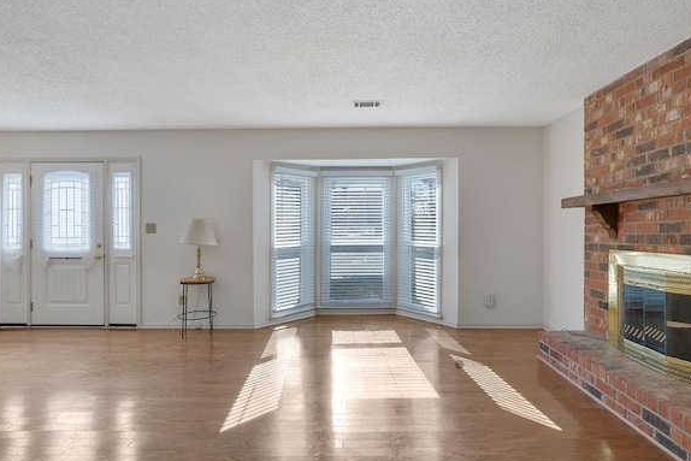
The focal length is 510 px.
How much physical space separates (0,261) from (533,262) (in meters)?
6.37

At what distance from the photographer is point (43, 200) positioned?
619 centimetres

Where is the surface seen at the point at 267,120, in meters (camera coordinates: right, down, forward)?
(-0.84, -1.19, 5.55)

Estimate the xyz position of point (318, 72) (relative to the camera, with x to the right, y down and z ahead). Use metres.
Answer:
(-0.20, -1.20, 3.87)

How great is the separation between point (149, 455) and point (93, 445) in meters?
0.38

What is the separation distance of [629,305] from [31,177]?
21.3 feet

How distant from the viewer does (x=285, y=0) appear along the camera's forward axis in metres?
2.70

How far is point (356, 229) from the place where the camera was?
6.81 metres

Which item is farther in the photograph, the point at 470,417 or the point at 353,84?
the point at 353,84

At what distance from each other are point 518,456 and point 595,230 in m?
2.47

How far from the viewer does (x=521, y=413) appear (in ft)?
10.5

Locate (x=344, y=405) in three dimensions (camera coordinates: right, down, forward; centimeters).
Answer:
(0, 118, 341)

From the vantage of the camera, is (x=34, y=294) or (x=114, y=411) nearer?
(x=114, y=411)

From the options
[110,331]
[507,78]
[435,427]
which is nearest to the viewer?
[435,427]

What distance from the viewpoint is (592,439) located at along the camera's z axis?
9.23ft

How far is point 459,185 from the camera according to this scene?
593cm

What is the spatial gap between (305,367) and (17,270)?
4.12 meters

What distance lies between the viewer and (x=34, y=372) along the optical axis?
4.31 m

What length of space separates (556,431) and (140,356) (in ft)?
11.9

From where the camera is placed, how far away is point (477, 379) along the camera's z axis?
155 inches

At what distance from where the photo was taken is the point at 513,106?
16.2 ft

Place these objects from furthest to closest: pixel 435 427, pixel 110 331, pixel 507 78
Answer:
pixel 110 331 > pixel 507 78 > pixel 435 427
